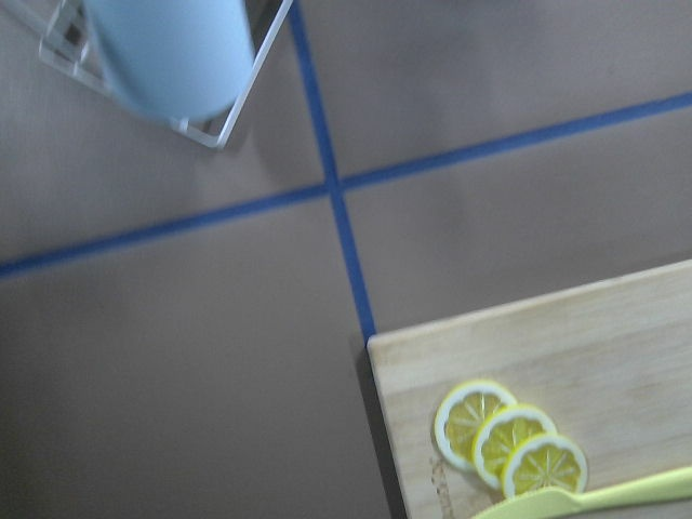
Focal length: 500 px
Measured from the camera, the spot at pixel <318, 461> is 0.355 meters away.
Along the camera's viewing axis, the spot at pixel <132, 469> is 0.353 meters out.
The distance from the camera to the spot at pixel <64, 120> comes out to 0.349 meters.
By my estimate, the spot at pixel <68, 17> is 0.346 meters from the camera.
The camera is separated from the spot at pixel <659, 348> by 0.343 meters.
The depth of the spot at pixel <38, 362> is 0.352 meters.
